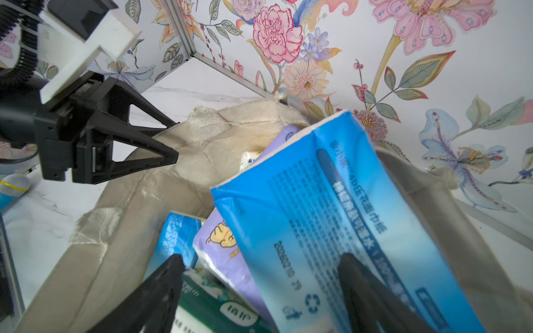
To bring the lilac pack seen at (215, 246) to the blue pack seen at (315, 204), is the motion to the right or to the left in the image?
right
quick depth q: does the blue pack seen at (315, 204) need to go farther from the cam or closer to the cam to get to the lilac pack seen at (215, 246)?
farther
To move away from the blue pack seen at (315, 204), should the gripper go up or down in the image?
down
